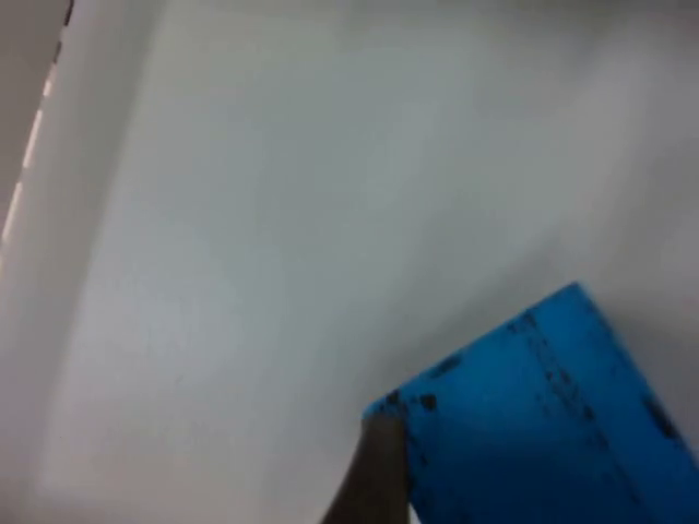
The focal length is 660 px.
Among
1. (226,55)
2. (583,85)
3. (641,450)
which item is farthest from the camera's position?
(226,55)

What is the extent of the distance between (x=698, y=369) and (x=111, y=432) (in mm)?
167

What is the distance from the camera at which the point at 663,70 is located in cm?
18.7

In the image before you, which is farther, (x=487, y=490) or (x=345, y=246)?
(x=345, y=246)

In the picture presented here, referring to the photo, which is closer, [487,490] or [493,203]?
[487,490]

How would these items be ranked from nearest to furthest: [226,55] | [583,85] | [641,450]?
[641,450] → [583,85] → [226,55]

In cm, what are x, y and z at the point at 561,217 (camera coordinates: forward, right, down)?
(19.0, 6.1, -1.8)

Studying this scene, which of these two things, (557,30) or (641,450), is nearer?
(641,450)

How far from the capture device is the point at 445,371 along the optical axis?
0.130 m

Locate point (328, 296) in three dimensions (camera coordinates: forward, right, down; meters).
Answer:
(0.200, -0.006, 0.005)

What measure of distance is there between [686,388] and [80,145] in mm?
201

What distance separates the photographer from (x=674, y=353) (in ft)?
0.590

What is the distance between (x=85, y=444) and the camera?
202 millimetres

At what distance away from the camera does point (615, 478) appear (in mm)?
119

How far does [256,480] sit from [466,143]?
0.115 m

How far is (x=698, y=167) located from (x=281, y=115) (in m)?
0.121

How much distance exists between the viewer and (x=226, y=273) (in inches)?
8.15

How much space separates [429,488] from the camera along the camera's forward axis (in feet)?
0.411

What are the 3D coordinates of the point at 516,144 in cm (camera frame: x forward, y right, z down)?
(19.4, 4.9, -4.0)

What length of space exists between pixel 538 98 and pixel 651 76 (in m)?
0.030

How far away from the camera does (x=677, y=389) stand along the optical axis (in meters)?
0.177

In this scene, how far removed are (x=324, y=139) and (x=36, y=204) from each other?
0.331ft

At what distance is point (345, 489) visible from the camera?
0.285 ft
